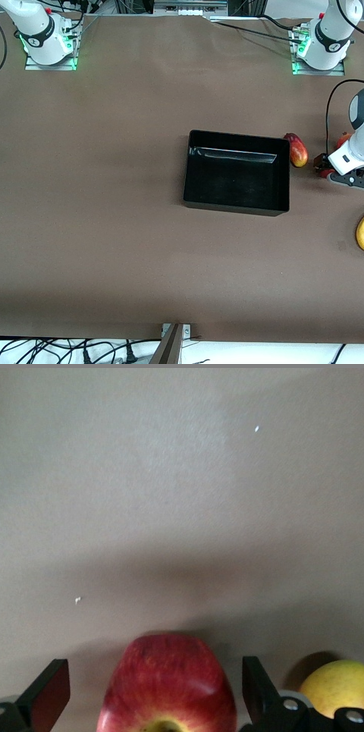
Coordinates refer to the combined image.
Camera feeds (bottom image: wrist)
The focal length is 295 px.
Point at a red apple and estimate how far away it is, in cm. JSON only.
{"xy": [167, 684], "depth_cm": 12.6}
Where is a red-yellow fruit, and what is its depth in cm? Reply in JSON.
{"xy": [355, 695], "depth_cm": 14.7}
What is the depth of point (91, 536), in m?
0.170
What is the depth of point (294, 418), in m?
0.163
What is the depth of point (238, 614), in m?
0.178
